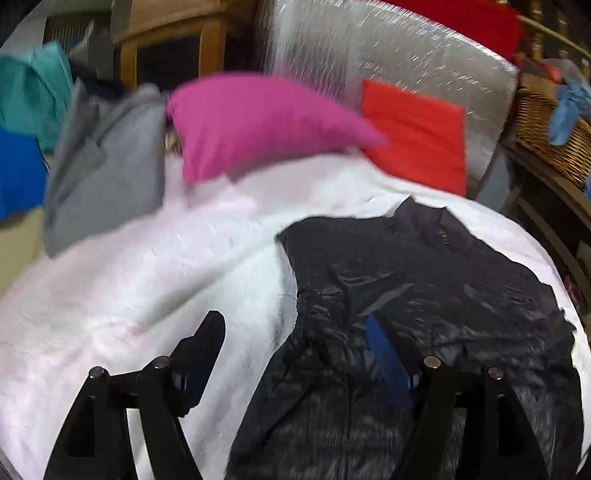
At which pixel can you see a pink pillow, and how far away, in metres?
[255, 124], 0.317 metres

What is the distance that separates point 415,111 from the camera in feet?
2.12

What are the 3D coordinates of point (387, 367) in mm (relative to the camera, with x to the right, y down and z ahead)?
(36, 49, 79)

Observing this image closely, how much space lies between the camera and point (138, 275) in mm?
257

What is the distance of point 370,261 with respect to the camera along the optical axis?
26.1cm

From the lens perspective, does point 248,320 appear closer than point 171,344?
No

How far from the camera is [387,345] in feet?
0.27

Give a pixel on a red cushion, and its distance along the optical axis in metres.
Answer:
(416, 136), 0.636 metres

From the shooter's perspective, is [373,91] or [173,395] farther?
[373,91]

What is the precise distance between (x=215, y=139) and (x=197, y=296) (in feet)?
0.70

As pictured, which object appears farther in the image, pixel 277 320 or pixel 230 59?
pixel 230 59

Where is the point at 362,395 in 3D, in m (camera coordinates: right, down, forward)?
(0.056, 0.128, 0.163)

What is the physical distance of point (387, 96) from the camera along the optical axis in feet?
2.16

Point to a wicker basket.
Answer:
[534, 122]

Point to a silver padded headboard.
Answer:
[373,50]

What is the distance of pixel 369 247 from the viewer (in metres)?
0.28

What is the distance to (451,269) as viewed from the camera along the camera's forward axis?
274 millimetres

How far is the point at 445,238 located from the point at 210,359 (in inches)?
15.29

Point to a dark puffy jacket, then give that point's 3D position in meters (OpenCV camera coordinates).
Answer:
(431, 288), at (0.148, 0.051, 0.227)

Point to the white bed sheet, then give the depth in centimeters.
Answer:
(138,288), 24.0 centimeters

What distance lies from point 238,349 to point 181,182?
0.36m

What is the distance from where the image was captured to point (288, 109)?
338 millimetres

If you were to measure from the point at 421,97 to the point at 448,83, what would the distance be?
0.15m
